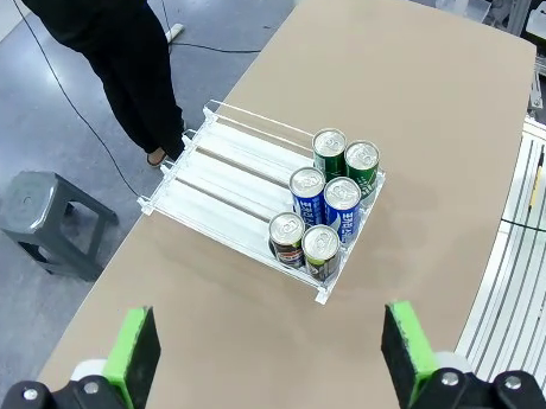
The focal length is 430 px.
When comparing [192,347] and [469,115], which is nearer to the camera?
[192,347]

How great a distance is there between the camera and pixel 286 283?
2.255 feet

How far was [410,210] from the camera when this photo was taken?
2.337 feet

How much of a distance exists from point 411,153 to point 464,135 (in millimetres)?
120

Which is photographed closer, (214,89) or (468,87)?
(468,87)

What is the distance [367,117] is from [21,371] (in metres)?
1.734

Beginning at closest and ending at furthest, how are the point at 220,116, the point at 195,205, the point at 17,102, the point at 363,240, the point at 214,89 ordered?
the point at 363,240, the point at 195,205, the point at 220,116, the point at 214,89, the point at 17,102

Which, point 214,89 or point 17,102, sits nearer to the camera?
point 214,89

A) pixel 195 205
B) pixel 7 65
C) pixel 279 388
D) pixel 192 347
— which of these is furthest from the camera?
pixel 7 65

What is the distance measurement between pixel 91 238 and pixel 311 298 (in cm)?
135.4

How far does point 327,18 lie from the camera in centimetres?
95.0

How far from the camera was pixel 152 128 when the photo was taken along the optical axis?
152.8cm

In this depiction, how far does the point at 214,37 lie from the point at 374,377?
7.016 feet

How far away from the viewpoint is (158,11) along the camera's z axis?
2482 millimetres

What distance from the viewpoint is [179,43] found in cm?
231.2

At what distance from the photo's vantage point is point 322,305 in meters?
0.664

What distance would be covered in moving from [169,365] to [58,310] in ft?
4.220

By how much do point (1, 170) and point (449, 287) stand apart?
2.336 meters

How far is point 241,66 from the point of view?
2.173 m

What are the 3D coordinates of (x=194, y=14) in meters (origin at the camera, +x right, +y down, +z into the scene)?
(-0.485, -1.157, 2.402)

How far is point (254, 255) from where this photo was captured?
2.320ft

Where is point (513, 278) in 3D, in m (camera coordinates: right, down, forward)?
(0.481, 0.153, 0.756)

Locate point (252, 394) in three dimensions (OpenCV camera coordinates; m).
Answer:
(-0.032, 0.294, 0.616)
